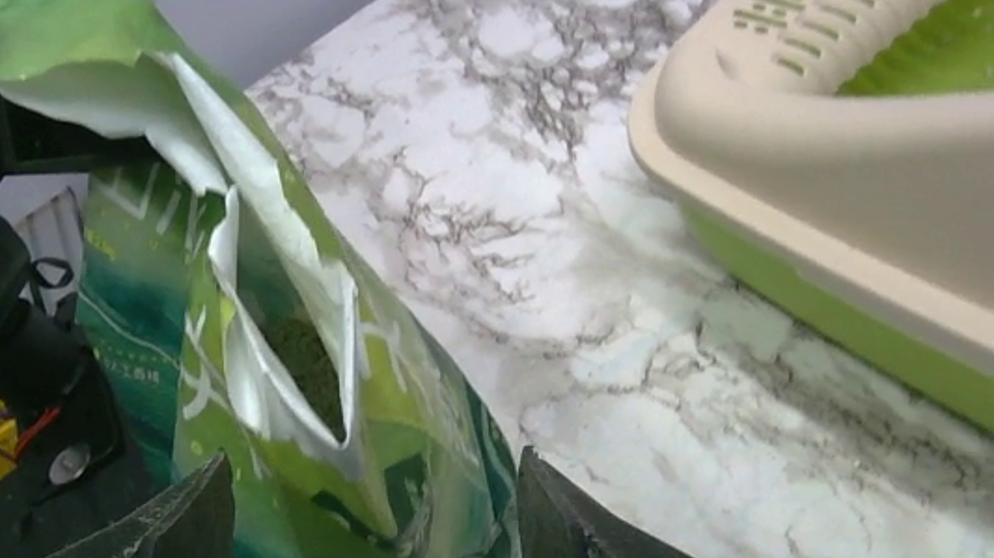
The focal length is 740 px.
Prompt: Looking at the image, how far left or right of the fingertips is the green printed bag at (247, 336)?
Response: Left by 2.3 cm.

